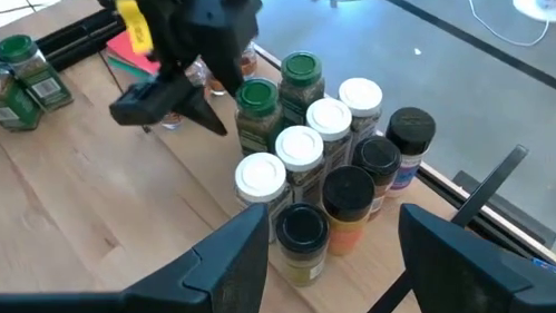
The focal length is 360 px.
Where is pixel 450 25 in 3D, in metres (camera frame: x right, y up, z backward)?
(0.938, 0.714, -1.887)

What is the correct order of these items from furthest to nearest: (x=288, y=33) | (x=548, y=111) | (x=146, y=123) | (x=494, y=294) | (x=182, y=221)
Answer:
(x=288, y=33)
(x=548, y=111)
(x=182, y=221)
(x=146, y=123)
(x=494, y=294)

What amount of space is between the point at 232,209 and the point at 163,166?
148 millimetres

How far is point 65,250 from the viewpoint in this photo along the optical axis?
0.451m

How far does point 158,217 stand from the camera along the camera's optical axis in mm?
468

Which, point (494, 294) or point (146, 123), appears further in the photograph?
point (146, 123)

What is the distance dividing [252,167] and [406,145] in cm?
14.4

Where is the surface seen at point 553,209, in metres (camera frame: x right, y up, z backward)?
(1.024, -0.199, -1.265)

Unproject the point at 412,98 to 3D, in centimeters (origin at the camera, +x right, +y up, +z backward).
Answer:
(61.9, 26.5, -161.1)

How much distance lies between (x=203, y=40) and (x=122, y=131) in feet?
0.966

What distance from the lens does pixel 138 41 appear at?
0.321 meters

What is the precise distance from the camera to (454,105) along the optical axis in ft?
5.164

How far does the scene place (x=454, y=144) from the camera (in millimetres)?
1460

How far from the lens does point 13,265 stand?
0.443 metres

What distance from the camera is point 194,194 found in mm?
485

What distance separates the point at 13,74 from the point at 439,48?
70.86 inches

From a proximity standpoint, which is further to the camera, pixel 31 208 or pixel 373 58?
pixel 373 58

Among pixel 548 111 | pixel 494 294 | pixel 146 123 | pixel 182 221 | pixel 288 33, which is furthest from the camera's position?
pixel 288 33

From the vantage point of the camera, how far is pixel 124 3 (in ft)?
0.970

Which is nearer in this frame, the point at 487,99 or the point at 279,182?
the point at 279,182

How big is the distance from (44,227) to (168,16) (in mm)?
332

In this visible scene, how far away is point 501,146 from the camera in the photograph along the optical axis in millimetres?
1436

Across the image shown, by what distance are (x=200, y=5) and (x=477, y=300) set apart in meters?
0.302
